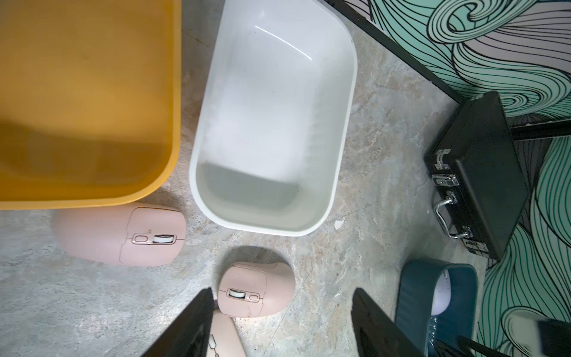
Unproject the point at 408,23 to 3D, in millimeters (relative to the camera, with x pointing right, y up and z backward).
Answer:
(228, 267, -359)

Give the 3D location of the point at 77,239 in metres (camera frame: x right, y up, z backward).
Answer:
(-0.178, -0.046, -0.174)

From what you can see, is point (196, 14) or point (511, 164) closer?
point (196, 14)

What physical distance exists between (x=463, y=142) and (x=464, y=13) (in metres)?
0.199

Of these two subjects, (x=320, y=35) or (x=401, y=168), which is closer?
(x=320, y=35)

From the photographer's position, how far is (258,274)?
0.799 ft

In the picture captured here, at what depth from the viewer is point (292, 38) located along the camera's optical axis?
0.883 ft

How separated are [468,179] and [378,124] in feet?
0.662

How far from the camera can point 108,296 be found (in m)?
0.205

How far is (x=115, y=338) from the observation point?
0.209 meters

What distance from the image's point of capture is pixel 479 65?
1.368ft

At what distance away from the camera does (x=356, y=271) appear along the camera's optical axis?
349mm

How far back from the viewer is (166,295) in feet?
0.748

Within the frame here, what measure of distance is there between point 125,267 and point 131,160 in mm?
106

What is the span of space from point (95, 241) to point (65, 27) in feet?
0.601

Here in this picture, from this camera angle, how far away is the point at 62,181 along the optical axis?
0.184 m

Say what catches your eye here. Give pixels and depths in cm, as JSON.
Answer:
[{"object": "yellow tub", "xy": [86, 92], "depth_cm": 19.0}, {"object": "white tub", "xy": [271, 102], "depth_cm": 27.0}]

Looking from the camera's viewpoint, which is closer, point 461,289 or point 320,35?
point 320,35
